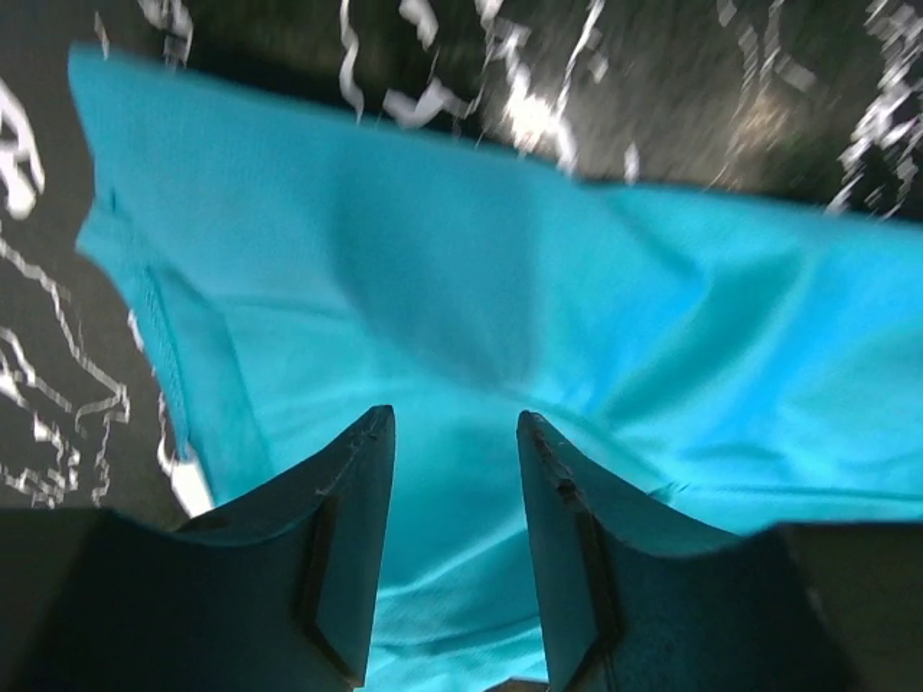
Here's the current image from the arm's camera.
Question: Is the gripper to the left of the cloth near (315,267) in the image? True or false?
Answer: False.

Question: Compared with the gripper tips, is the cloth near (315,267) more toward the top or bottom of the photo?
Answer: The cloth near (315,267) is closer to the top edge than the gripper tips.

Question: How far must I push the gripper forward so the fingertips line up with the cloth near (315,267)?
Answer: Around 2.5 centimeters to go.

